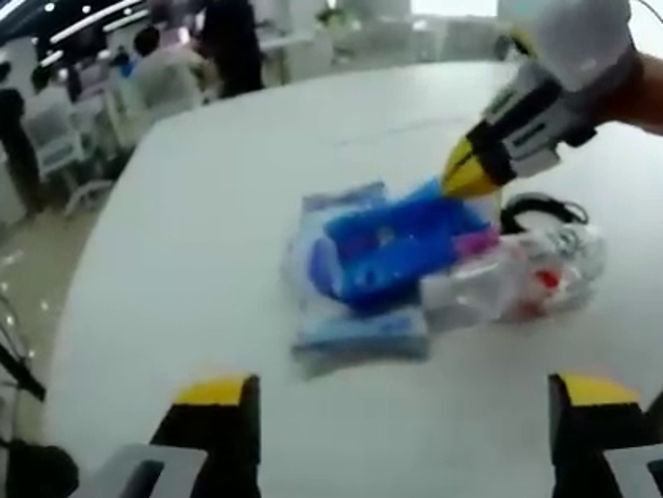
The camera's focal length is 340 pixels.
Checking the spot at [153, 191] against the spot at [168, 321], the farther from the camera turns out to be the spot at [153, 191].
The range from the camera to the spot at [132, 84] is 188.3 cm.
The z-distance from the camera to the spot at [186, 172] is 58.5 cm.
